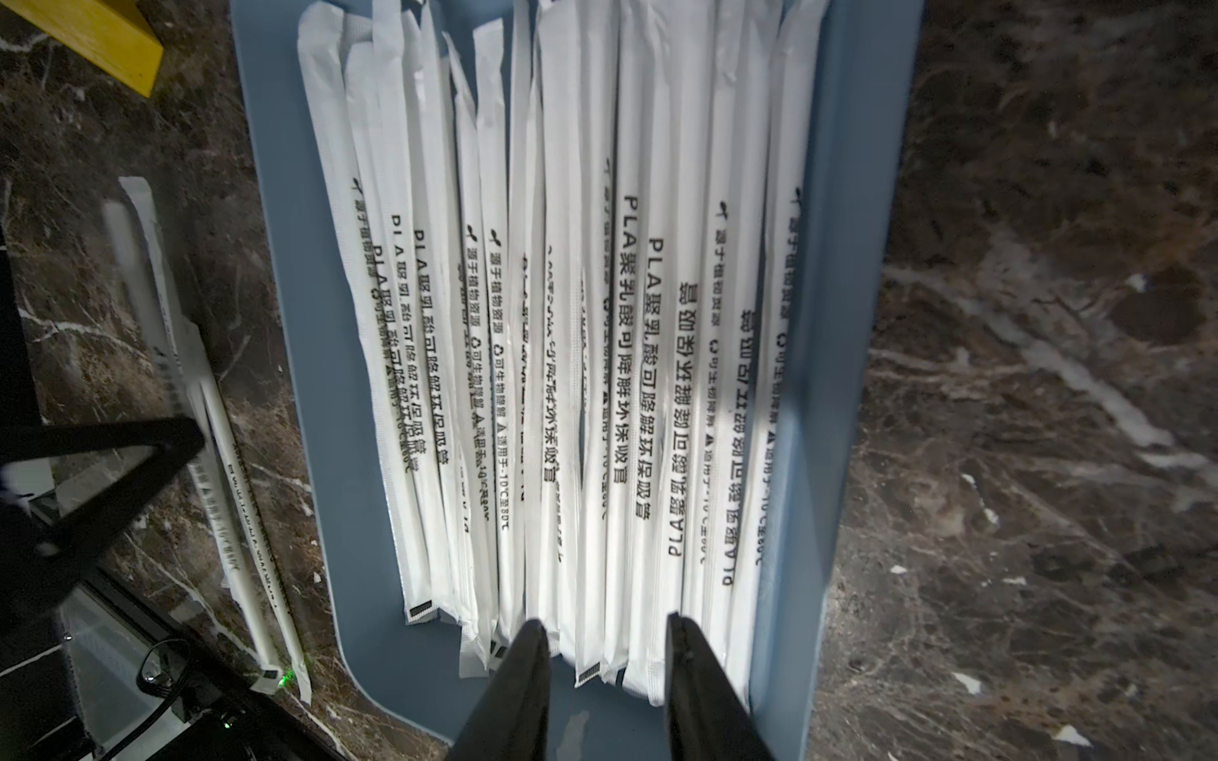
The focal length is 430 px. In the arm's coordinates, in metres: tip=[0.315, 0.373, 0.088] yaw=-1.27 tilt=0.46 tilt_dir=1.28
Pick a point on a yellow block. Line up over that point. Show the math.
Yellow block: pixel (103, 30)
Spot straight below the gripper: (673, 505)
Gap right in the picture ≈ -0.271 m
Gap up in the picture ≈ 0.178 m
Picture right, in the arm's axes = (cos(yaw), sin(yaw)) = (cos(-1.27), sin(-1.27)) = (0.296, -0.955)
Picture up, in the arm's axes = (-sin(yaw), cos(yaw)) = (0.955, 0.296)
Move = gap right × picture right + gap up × picture up = -0.271 × (0.296, -0.955) + 0.178 × (0.955, 0.296) = (0.090, 0.311) m
Goal = tip + move = (0.315, 0.373) + (0.090, 0.311) = (0.405, 0.684) m
Length of the move = √(0.090² + 0.311²) = 0.324 m
Lined up before moving (within 0.02 m)? 0.324 ≥ 0.02, so no
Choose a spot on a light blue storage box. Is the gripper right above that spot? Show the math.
Light blue storage box: pixel (399, 659)
Spot straight below the gripper: (673, 505)
Gap right in the picture ≈ -0.120 m
Gap up in the picture ≈ -0.086 m
Picture right, in the arm's axes = (cos(yaw), sin(yaw)) = (cos(-1.27), sin(-1.27)) = (0.296, -0.955)
Picture up, in the arm's axes = (-sin(yaw), cos(yaw)) = (0.955, 0.296)
Move = gap right × picture right + gap up × picture up = -0.120 × (0.296, -0.955) + (-0.086) × (0.955, 0.296) = (-0.118, 0.089) m
Goal = tip + move = (0.315, 0.373) + (-0.118, 0.089) = (0.197, 0.462) m
Length of the move = √((-0.118)² + 0.089²) = 0.148 m
Lined up (within 0.02 m)? 0.148 ≥ 0.02, so no
